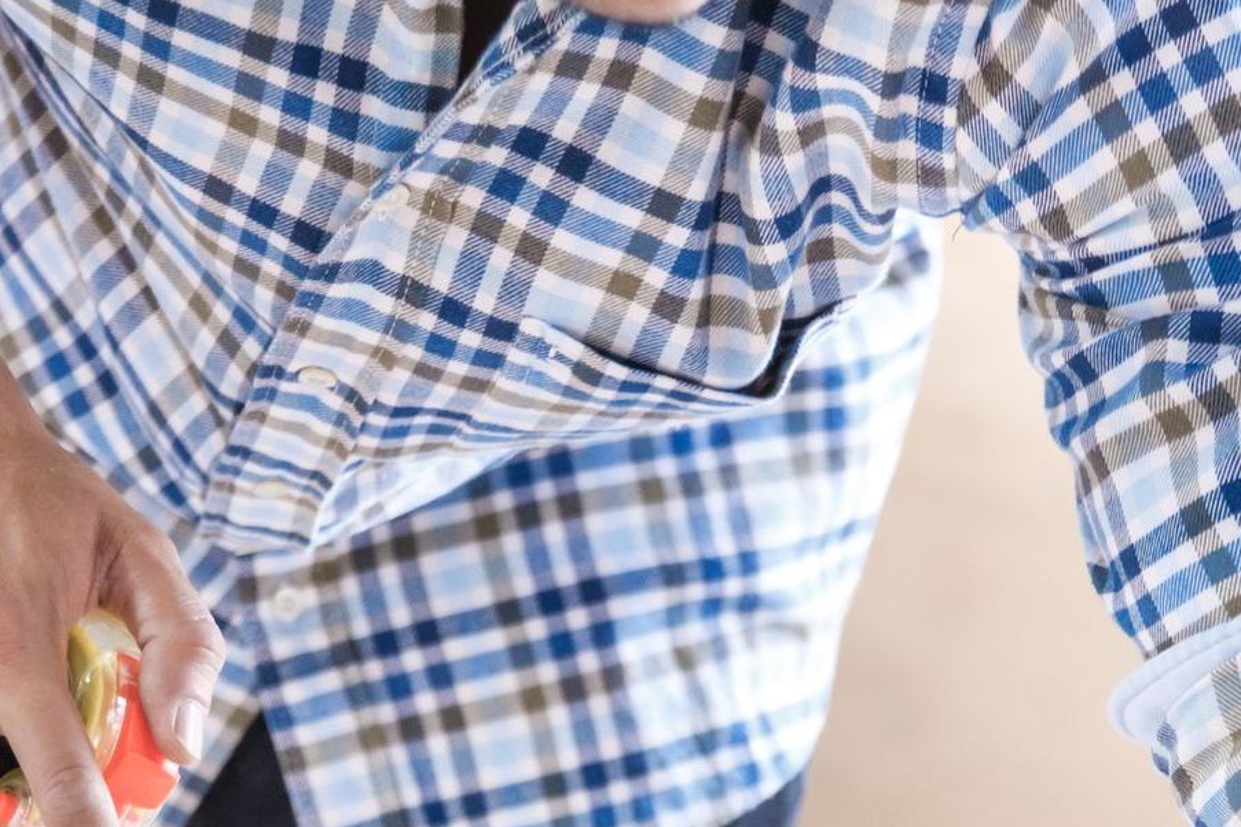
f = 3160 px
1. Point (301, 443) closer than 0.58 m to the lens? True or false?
False.
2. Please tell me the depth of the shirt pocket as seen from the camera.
Roughly 1.046 m from the viewpoint.
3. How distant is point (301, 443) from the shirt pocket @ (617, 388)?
About 0.113 m apart.
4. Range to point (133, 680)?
It's about 0.957 m away.
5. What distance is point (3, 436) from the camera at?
Looks like 0.983 m.
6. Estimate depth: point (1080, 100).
Maybe 0.924 m.
